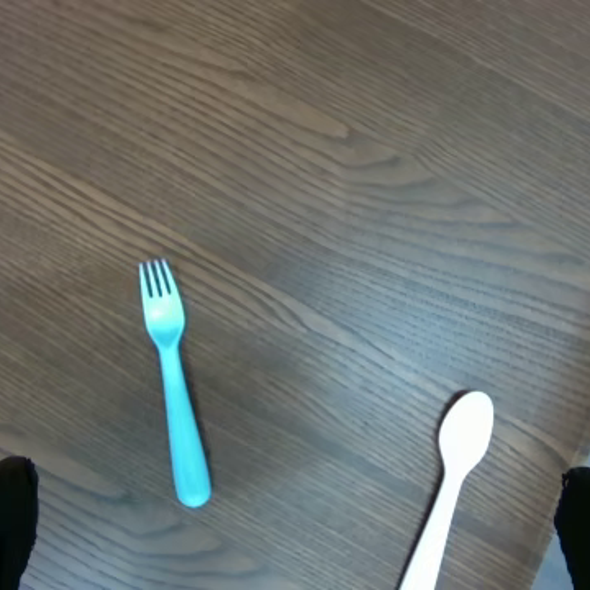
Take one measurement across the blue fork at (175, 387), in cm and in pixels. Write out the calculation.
True size ≈ 15.9 cm
Opposite edges: (155, 262), (196, 507)
Size in pixels = √((196 − 155)² + (507 − 262)²) = 248 px
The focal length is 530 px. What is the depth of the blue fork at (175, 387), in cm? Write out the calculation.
Distance = focal length × true size ÷ size in pixels = 530 × 15.9 ÷ 248 = 34.0 cm
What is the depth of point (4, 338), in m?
0.346
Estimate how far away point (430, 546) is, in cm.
34.3
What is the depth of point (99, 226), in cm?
35.4
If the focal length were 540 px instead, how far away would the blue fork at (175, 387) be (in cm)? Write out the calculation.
Distance = focal length × true size ÷ size in pixels = 540 × 15.9 ÷ 248 = 34.6 cm
